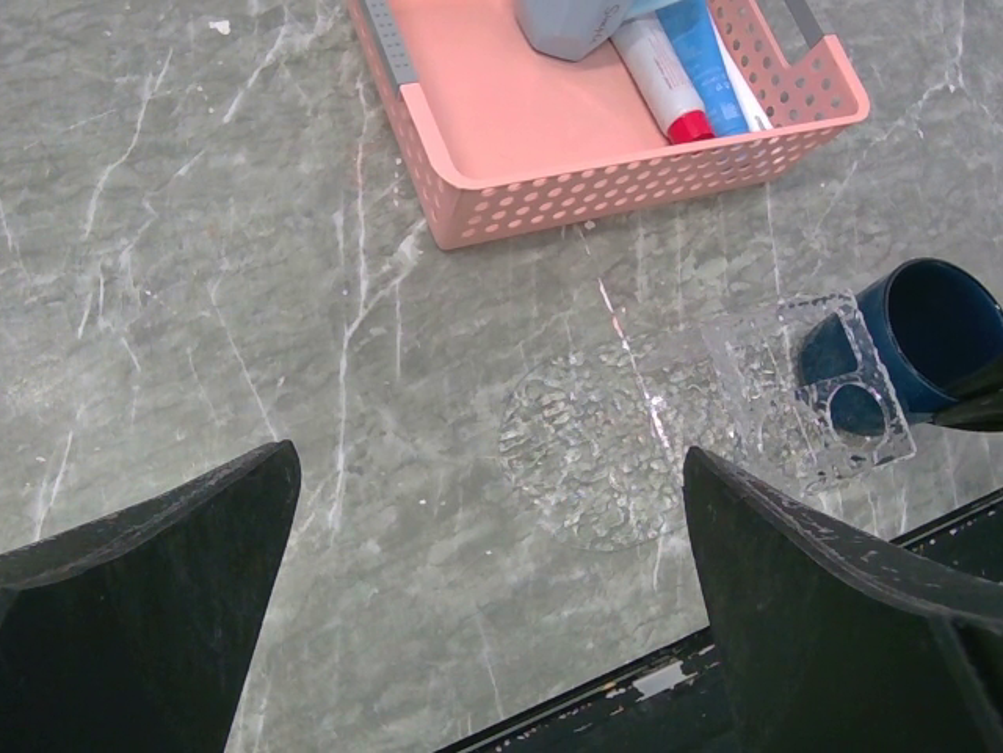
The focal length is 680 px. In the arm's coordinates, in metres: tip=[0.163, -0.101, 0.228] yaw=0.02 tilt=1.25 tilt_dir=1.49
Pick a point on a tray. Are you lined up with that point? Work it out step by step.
Tray: at (505, 181)
Spot straight below the gripper: (382, 552)
Gap right in the picture ≈ 0.037 m
Gap up in the picture ≈ 0.173 m
Picture right, in the arm's axes = (cos(yaw), sin(yaw)) = (cos(0.02), sin(0.02)) = (1.000, 0.020)
Picture up, in the arm's axes = (-sin(yaw), cos(yaw)) = (-0.020, 1.000)
Move = gap right × picture right + gap up × picture up = 0.037 × (1.000, 0.020) + 0.173 × (-0.020, 1.000) = (0.034, 0.174) m
New position = tip + move = (0.163, -0.101) + (0.034, 0.174) = (0.197, 0.073) m
Length of the move = √(0.034² + 0.174²) = 0.177 m
Lined up (within 0.02 m)? 0.177 ≥ 0.02, so no
